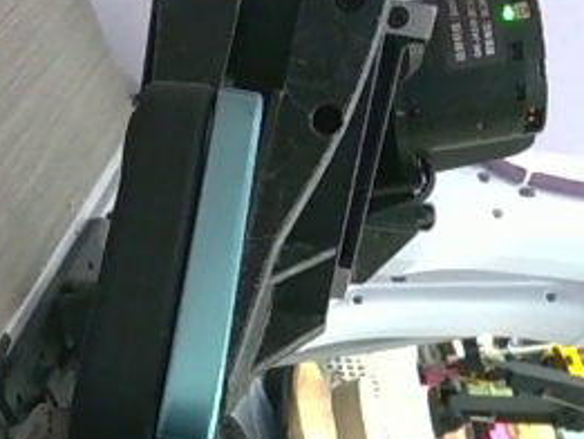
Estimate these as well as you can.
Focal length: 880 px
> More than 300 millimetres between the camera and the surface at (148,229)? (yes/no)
no
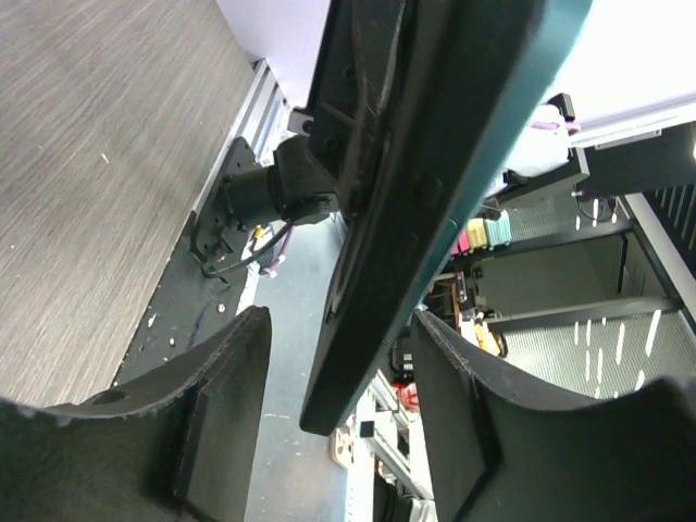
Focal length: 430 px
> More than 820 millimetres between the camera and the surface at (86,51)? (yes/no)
no
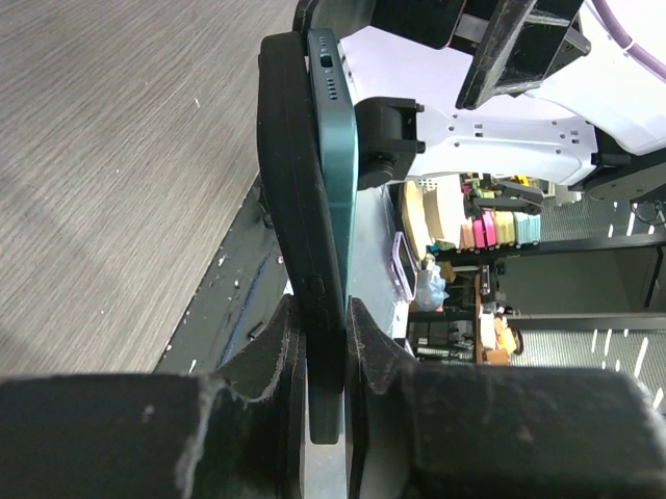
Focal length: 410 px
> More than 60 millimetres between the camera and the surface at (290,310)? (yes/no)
yes
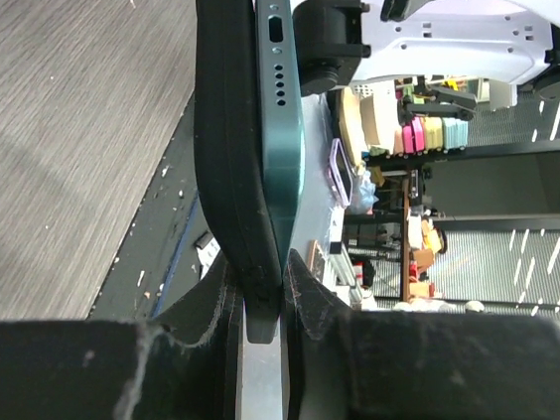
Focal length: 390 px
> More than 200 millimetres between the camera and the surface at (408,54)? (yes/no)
yes
